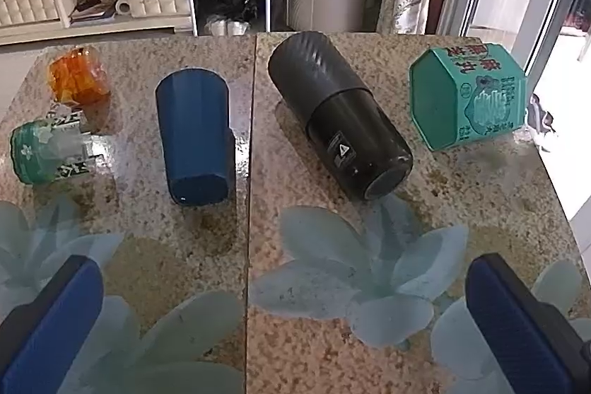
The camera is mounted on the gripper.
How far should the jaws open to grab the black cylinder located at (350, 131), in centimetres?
7.2 cm.

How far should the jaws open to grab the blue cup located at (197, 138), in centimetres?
6.4 cm.

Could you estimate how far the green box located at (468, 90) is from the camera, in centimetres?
37.0 cm.

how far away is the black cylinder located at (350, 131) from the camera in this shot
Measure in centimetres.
37.0 cm.

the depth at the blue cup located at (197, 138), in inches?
14.7 in.

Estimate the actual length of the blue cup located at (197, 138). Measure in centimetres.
13.0 cm.

